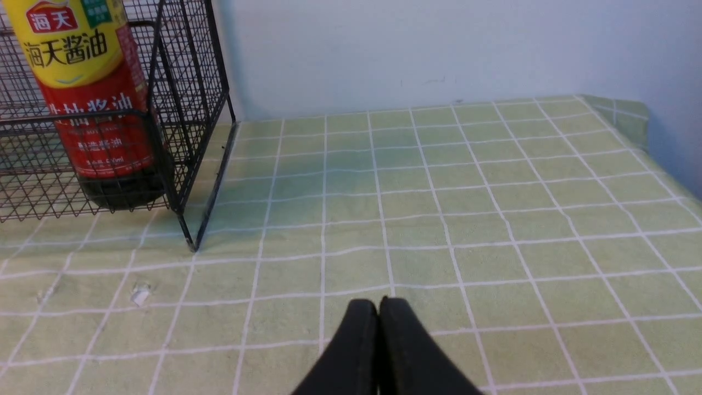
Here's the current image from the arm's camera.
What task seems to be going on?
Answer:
It's unclear, but the gripper may be about to handle the bottle or may have just placed it in the rack.
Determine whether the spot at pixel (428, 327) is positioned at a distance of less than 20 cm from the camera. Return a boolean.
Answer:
false
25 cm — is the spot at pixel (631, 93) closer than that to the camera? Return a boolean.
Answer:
false
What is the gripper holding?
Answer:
The gripper doesn't appear to be holding anything.
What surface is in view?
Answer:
A pale tiled surface with light grout lines
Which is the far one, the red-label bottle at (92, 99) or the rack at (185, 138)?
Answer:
The rack is the more distant one.
